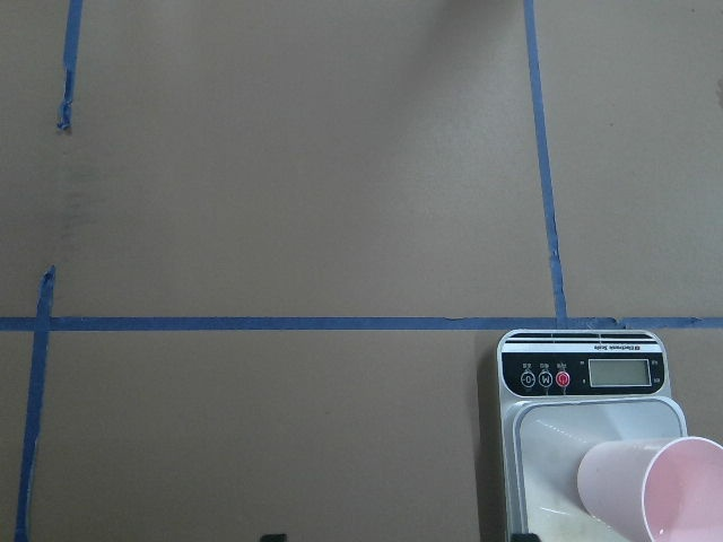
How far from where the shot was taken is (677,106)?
0.508 meters

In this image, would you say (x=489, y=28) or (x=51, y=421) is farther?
(x=489, y=28)

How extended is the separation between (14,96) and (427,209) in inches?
13.16

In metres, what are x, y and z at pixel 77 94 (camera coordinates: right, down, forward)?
(-0.222, -0.141, 0.409)

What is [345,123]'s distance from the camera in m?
0.444

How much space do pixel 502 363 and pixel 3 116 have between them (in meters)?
0.424

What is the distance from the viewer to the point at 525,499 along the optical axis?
1.224 ft

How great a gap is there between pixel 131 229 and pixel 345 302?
17.0 cm

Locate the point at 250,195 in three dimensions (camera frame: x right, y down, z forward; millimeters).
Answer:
(-89, -62, 417)

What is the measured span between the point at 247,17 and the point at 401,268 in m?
0.251

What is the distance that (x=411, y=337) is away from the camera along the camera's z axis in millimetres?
417

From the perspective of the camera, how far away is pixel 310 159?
432 mm

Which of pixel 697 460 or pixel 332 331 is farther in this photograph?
pixel 332 331

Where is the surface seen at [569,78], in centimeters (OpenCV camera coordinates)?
(19.5, -18.4, 49.3)

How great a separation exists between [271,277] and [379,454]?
0.515 feet

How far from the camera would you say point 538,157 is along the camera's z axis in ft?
1.543

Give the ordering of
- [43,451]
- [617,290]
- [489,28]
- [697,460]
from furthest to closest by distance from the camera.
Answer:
1. [489,28]
2. [617,290]
3. [43,451]
4. [697,460]

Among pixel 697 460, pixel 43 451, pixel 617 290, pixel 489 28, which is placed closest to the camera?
pixel 697 460

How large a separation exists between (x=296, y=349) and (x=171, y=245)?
0.123 metres

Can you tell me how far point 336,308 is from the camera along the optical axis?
0.411 meters

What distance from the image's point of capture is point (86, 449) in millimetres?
360

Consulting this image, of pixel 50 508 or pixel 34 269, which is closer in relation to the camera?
pixel 50 508

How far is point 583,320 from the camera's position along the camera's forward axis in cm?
44.6
